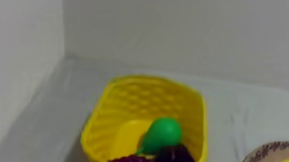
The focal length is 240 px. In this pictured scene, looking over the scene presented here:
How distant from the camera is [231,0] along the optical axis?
0.562 m

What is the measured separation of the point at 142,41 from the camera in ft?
2.174

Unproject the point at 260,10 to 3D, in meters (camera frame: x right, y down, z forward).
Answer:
(0.306, -0.194, 0.558)

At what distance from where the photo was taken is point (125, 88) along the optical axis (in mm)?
464

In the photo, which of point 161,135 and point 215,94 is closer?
point 161,135

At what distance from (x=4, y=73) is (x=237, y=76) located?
618 mm

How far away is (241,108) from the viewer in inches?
22.30

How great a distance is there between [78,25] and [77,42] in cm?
5.5

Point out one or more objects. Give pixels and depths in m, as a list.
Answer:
- pale wall (206, 25): 0.609 m

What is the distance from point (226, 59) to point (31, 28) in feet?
1.736

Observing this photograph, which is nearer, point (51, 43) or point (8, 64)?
point (8, 64)

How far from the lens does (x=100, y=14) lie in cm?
64.2

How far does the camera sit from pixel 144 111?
49.5 centimetres

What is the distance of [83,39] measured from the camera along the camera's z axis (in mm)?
687

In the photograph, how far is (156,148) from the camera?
415mm

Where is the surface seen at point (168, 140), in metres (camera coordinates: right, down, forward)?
(0.042, 0.106, 0.412)

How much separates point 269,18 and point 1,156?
0.727 meters

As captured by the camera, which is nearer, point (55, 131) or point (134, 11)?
point (55, 131)
